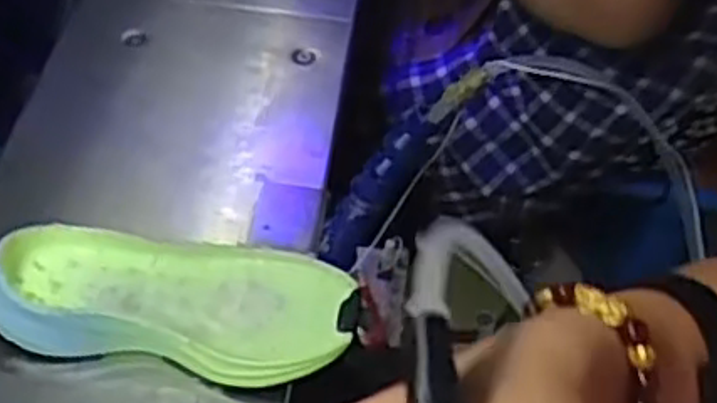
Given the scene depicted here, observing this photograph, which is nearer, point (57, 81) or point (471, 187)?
point (57, 81)

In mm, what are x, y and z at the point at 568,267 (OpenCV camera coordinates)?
(276, 87, 1270)

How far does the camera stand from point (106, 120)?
740 millimetres

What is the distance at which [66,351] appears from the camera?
23.24 inches

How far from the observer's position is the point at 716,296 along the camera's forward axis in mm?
325

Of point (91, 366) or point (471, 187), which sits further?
point (471, 187)

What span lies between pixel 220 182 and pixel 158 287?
11.0cm

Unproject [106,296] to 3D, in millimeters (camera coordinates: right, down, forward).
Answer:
(-151, 57, 581)

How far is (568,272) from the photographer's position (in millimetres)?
1278

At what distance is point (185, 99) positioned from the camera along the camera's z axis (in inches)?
29.88

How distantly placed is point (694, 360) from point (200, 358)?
1.119 ft

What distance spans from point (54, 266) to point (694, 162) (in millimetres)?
639

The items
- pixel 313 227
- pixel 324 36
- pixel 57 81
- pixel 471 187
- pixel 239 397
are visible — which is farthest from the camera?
pixel 471 187

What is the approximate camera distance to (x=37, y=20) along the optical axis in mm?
889

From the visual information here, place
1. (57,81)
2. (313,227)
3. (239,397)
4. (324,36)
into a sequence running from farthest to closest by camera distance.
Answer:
(324,36), (57,81), (313,227), (239,397)

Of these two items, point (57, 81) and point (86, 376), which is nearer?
point (86, 376)

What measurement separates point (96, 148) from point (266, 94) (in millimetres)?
140

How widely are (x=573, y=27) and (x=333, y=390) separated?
37.7cm

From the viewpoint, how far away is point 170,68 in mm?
780

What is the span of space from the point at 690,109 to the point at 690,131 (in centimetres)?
3.6

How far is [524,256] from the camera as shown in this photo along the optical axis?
125.3cm

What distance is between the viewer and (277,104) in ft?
2.530

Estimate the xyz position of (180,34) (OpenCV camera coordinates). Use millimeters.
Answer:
(-149, -140, 804)
